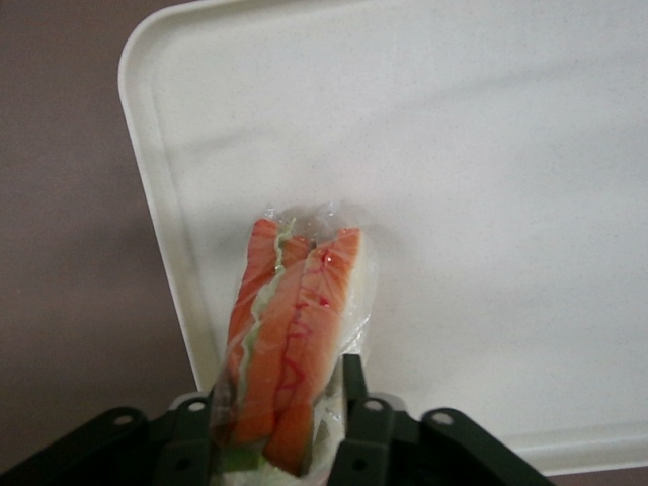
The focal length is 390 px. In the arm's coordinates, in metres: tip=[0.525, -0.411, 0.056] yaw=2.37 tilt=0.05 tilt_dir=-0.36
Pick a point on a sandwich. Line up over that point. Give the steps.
Sandwich: at (295, 324)
Spot straight below the gripper: (297, 374)
Gap right in the picture ≈ 0.002 m
Gap up in the picture ≈ 0.027 m
Picture right, in the arm's axes = (cos(yaw), sin(yaw)) = (cos(2.37), sin(2.37)) = (-0.717, 0.697)
Picture up, in the arm's axes = (-sin(yaw), cos(yaw)) = (-0.697, -0.717)
Move = gap right · picture right + gap up · picture up = 0.002 · (-0.717, 0.697) + 0.027 · (-0.697, -0.717) = (-0.020, -0.018) m
Goal = tip + move = (0.525, -0.411) + (-0.020, -0.018) = (0.505, -0.429) m
Distance to move = √((-0.020)² + (-0.018)²) = 0.027 m
Lined up before moving (within 0.02 m)? 0.027 ≥ 0.02, so no
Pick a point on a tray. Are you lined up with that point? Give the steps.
Tray: at (486, 203)
Spot straight below the gripper: (297, 374)
Gap right in the picture ≈ 0.091 m
Gap up in the picture ≈ 0.066 m
Picture right, in the arm's axes = (cos(yaw), sin(yaw)) = (cos(2.37), sin(2.37)) = (-0.717, 0.697)
Picture up, in the arm's axes = (-sin(yaw), cos(yaw)) = (-0.697, -0.717)
Move = gap right · picture right + gap up · picture up = 0.091 · (-0.717, 0.697) + 0.066 · (-0.697, -0.717) = (-0.111, 0.016) m
Goal = tip + move = (0.525, -0.411) + (-0.111, 0.016) = (0.414, -0.395) m
Distance to move = √((-0.111)² + 0.016²) = 0.112 m
Lined up (within 0.02 m)? 0.112 ≥ 0.02, so no
